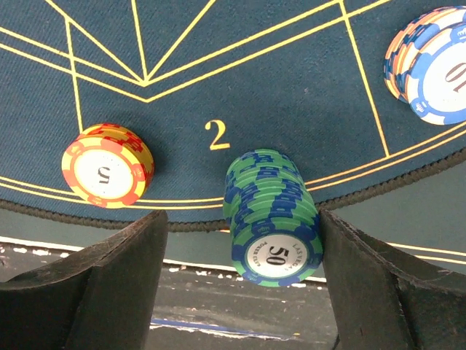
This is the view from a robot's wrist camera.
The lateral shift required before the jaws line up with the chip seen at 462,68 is 9 centimetres right.
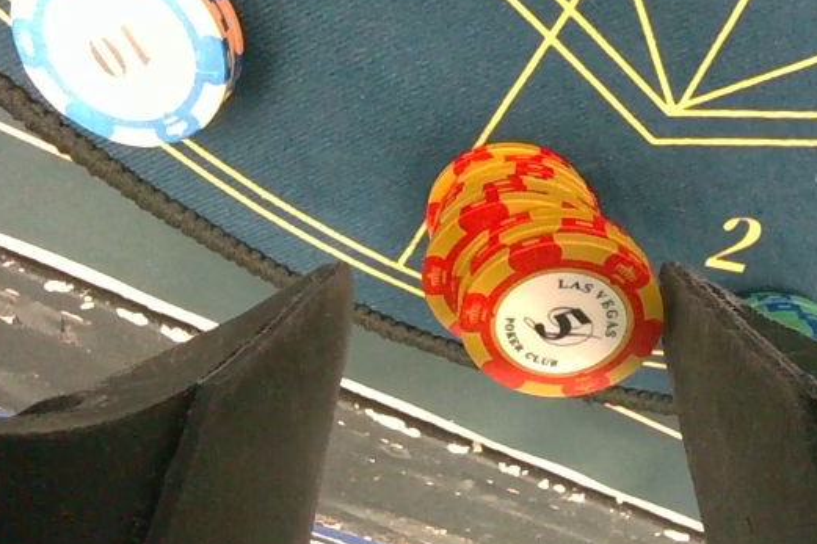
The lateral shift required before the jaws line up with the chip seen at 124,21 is 7 centimetres left.
